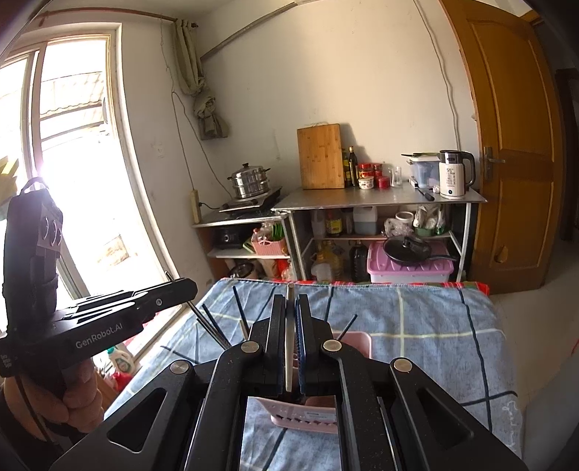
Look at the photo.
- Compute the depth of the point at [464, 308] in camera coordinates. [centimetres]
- about 37.3 centimetres
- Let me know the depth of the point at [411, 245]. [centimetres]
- about 119.2 centimetres
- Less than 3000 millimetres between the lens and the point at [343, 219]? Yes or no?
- yes
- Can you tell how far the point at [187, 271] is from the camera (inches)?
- about 59.7 inches
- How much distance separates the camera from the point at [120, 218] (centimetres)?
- about 278.2 centimetres
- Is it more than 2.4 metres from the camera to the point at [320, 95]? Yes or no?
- no
